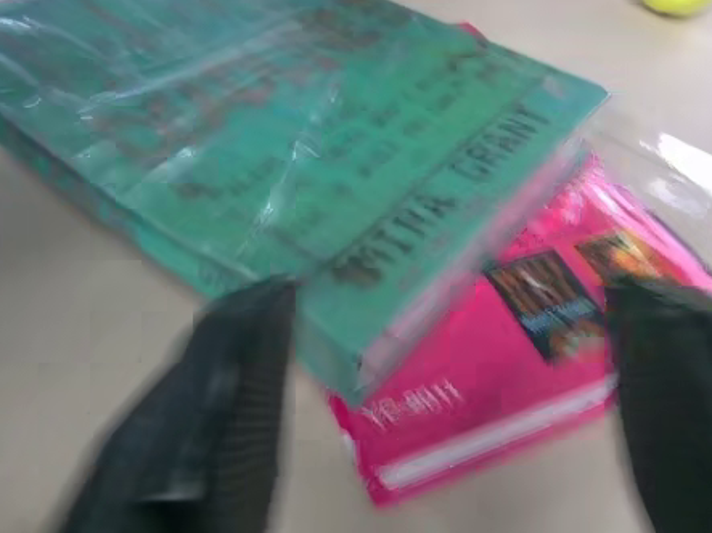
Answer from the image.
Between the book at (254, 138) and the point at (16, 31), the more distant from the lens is the point at (16, 31).
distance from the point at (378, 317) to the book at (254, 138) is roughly four inches
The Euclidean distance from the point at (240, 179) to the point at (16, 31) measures five inches.
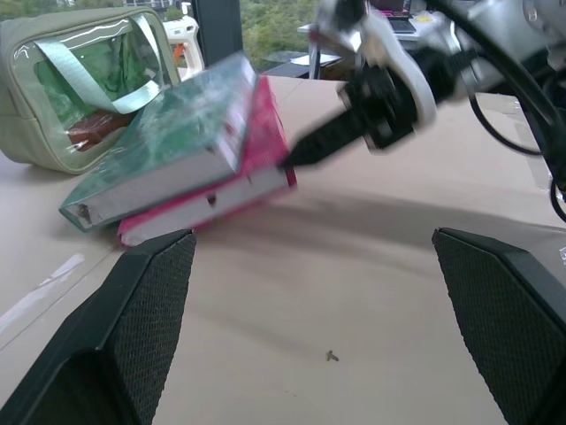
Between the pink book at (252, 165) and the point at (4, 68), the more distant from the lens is the point at (4, 68).
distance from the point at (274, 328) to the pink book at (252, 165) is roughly five inches
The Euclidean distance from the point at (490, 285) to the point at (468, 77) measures eight inches.
